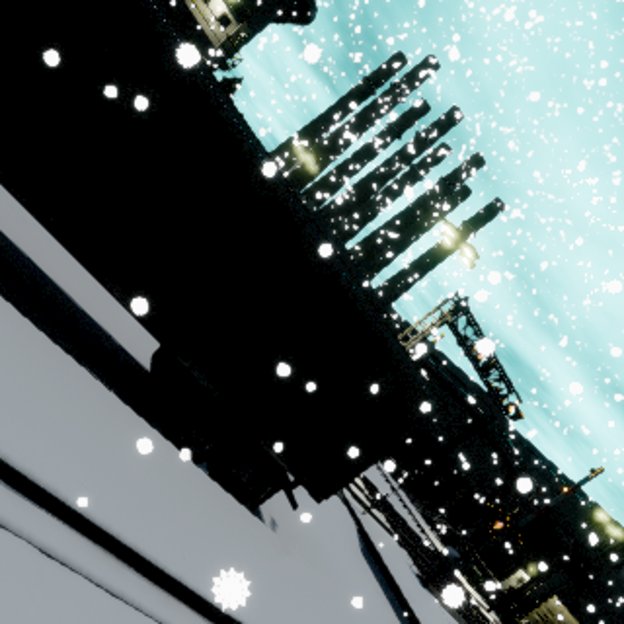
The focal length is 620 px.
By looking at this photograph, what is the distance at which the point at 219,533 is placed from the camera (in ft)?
25.1

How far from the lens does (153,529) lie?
610 cm

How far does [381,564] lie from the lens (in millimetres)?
17607

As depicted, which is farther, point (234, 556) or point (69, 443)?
point (234, 556)

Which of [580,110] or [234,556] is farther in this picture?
[580,110]

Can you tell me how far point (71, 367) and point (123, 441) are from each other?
113 cm

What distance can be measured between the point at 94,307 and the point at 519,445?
50053 millimetres

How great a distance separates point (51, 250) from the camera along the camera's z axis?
12029mm

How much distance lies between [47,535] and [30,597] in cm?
65

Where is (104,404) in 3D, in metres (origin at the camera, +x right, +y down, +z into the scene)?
(-2.55, 1.17, 7.38)

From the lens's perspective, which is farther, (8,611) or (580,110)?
(580,110)

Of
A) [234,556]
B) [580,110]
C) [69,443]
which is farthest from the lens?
[580,110]

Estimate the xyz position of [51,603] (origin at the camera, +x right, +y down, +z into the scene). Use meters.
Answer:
(-1.96, 2.21, 4.35)

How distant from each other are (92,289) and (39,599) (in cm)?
907

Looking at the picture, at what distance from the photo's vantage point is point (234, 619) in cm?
630

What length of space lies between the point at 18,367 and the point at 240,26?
35.5 m

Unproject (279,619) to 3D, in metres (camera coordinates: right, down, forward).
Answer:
(-0.41, 3.85, 7.36)

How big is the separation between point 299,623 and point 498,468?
53.0 m

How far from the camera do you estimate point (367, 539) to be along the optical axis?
18.5 m

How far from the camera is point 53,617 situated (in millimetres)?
4255

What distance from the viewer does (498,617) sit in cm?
4705

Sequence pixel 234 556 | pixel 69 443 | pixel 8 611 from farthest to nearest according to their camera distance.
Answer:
pixel 234 556 → pixel 69 443 → pixel 8 611

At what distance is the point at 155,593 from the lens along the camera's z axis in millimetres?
5595
